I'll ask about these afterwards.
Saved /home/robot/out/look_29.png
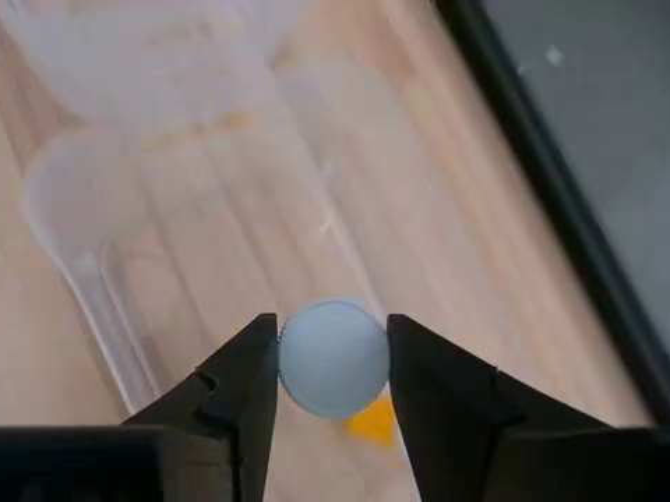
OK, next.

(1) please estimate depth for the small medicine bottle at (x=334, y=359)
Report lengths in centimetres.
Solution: 10.7 centimeters
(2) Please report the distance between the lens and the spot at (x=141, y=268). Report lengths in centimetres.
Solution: 21.3 centimeters
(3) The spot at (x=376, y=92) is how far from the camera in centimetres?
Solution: 28.4 centimeters
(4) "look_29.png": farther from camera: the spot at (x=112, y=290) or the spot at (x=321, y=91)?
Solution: the spot at (x=321, y=91)
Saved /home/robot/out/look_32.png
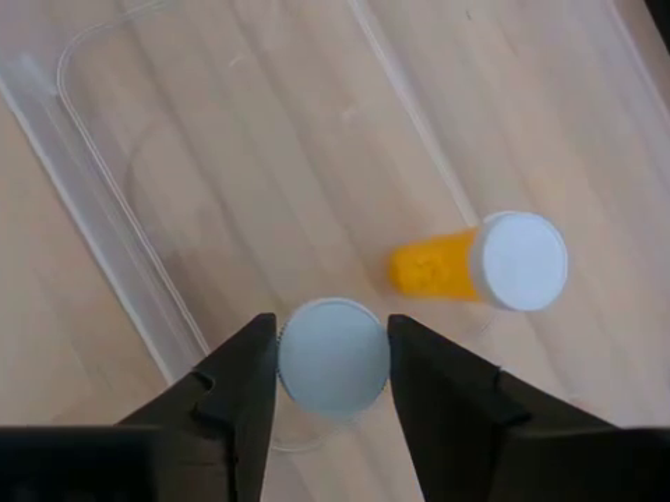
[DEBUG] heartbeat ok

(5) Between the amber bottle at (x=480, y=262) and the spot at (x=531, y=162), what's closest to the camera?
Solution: the amber bottle at (x=480, y=262)
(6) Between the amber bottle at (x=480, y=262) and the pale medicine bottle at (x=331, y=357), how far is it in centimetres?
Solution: 5.6 centimeters
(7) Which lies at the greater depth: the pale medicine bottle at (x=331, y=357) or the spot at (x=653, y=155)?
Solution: the spot at (x=653, y=155)
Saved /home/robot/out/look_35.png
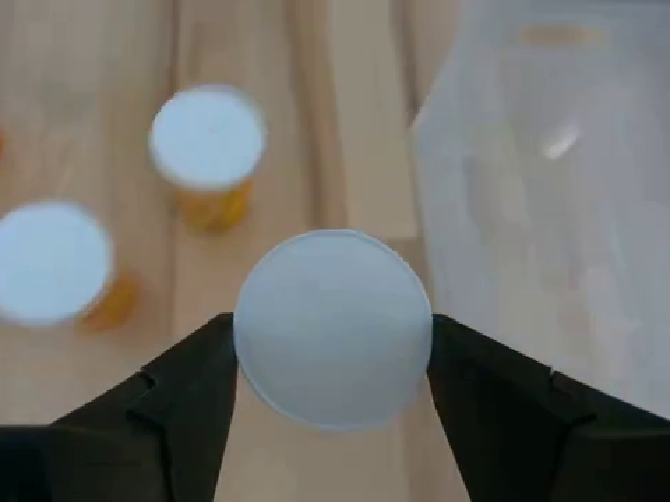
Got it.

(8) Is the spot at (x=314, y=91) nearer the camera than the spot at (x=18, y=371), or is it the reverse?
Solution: the spot at (x=18, y=371)
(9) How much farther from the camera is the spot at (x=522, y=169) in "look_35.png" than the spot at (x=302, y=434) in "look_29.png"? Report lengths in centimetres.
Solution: 6.8 centimeters
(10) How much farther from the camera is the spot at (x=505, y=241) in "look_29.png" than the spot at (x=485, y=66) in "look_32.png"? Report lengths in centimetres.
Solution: 8.7 centimeters
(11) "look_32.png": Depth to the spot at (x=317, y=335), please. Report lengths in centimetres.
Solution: 10.7 centimeters
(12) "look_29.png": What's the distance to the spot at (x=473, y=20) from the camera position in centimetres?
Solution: 30.3 centimeters
